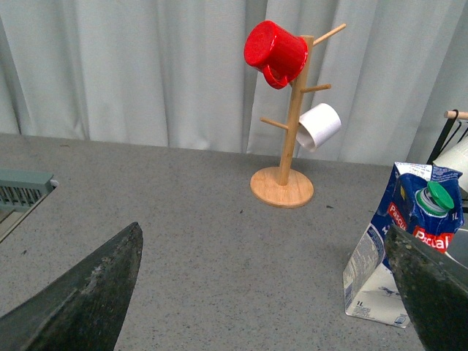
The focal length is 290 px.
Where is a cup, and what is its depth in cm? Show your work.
Position in the image: (319, 123)
Edges: (305, 112), (327, 139)
Span in the image = √((327 - 305)² + (139 - 112)²) = 35 px
Actual span ≈ 6.3 cm
Depth = focal length × actual span / span in the image = 290 × 6.3 / 35 = 52.2 cm
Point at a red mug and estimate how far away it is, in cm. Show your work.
Position in the image: (275, 51)
Edges: (247, 40), (300, 70)
Span in the image = √((300 - 247)² + (70 - 40)²) = 61 px
Actual span ≈ 9.1 cm
Depth = focal length × actual span / span in the image = 290 × 9.1 / 61 = 43.3 cm
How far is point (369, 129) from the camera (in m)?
0.68
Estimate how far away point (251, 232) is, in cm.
50.2
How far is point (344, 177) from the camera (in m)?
0.67
